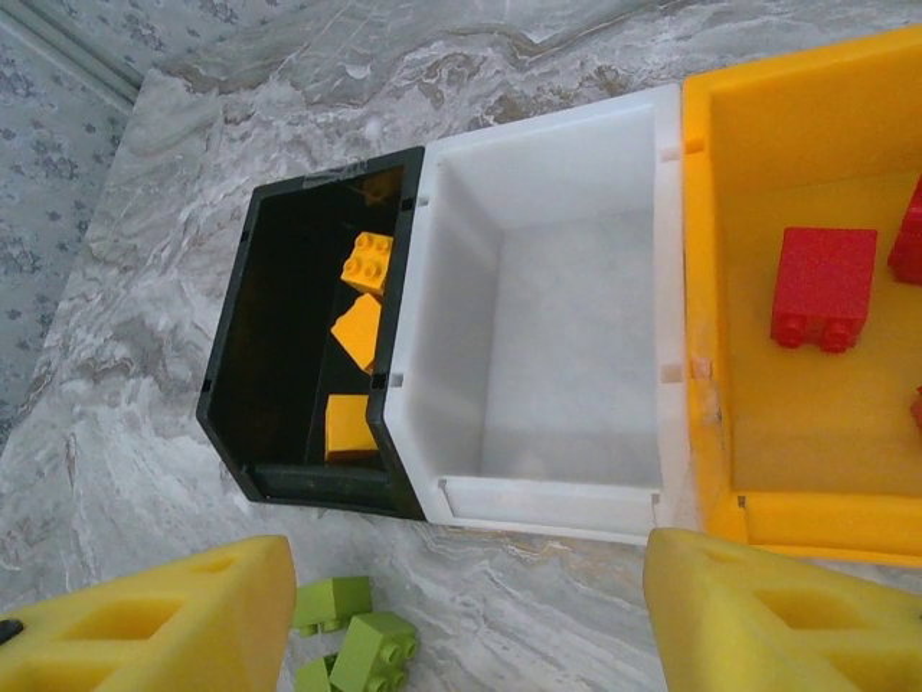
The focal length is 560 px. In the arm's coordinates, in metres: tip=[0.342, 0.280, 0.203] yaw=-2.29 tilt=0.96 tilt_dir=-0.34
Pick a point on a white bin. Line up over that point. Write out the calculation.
White bin: at (536, 400)
Spot straight below the gripper: (668, 580)
Error right in the picture ≈ -0.052 m
Error up in the picture ≈ 0.089 m
Picture right, in the arm's axes = (cos(yaw), sin(yaw)) = (cos(-2.29), sin(-2.29)) = (-0.659, -0.752)
Picture up, in the arm's axes = (-sin(yaw), cos(yaw)) = (0.752, -0.659)
Move = error right × picture right + error up × picture up = -0.052 × (-0.659, -0.752) + 0.089 × (0.752, -0.659) = (0.101, -0.020) m
Goal = tip + move = (0.342, 0.280) + (0.101, -0.020) = (0.443, 0.260) m
Distance to move = √(0.101² + (-0.020)²) = 0.103 m
Lined up before the move (within 0.02 m)? 0.103 ≥ 0.02, so no
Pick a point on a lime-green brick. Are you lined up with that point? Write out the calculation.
Lime-green brick: at (379, 642)
Spot straight below the gripper: (668, 580)
Error right in the picture ≈ -0.128 m
Error up in the picture ≈ -0.024 m
Picture right, in the arm's axes = (cos(yaw), sin(yaw)) = (cos(-2.29), sin(-2.29)) = (-0.659, -0.752)
Picture up, in the arm's axes = (-sin(yaw), cos(yaw)) = (0.752, -0.659)
Move = error right × picture right + error up × picture up = -0.128 × (-0.659, -0.752) + (-0.024) × (0.752, -0.659) = (0.066, 0.112) m
Goal = tip + move = (0.342, 0.280) + (0.066, 0.112) = (0.408, 0.392) m
Distance to move = √(0.066² + 0.112²) = 0.130 m
Lined up (within 0.02 m)? 0.130 ≥ 0.02, so no
